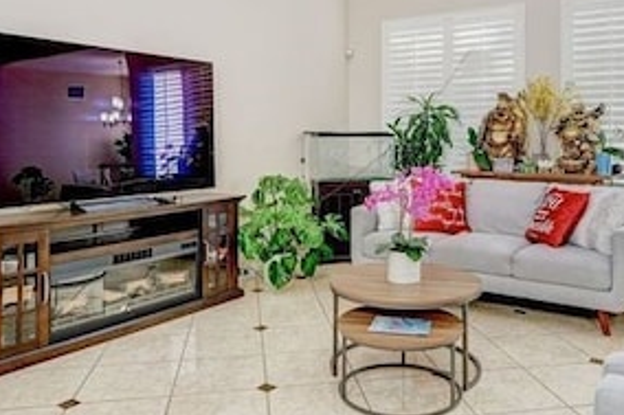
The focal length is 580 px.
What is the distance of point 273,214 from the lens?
4458mm

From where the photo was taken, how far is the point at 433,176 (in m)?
2.86

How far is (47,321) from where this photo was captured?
3.25 metres

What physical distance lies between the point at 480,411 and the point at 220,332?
1665mm

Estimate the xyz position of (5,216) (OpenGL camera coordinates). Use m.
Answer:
(-1.68, -0.02, -3.37)

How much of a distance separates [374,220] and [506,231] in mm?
964

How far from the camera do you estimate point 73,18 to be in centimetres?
364

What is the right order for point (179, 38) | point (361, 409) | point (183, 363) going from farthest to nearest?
point (179, 38) → point (183, 363) → point (361, 409)

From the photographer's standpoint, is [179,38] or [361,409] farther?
[179,38]

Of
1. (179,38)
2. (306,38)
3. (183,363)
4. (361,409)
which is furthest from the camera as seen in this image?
(306,38)

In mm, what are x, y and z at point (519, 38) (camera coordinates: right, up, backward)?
(1807, 1474, -4808)

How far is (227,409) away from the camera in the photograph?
107 inches

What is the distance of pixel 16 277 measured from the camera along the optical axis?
10.0 feet

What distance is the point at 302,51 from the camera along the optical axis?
17.6 ft

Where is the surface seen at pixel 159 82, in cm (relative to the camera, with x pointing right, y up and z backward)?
(-102, 86, -393)

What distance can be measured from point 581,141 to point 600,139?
167mm

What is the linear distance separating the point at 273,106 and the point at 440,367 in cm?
286

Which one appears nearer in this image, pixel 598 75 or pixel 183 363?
pixel 183 363

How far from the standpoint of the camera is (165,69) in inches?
156

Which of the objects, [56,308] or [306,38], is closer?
[56,308]

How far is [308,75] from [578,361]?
3.45 m

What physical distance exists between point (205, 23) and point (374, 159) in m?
1.91

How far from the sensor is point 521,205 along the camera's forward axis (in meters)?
4.14
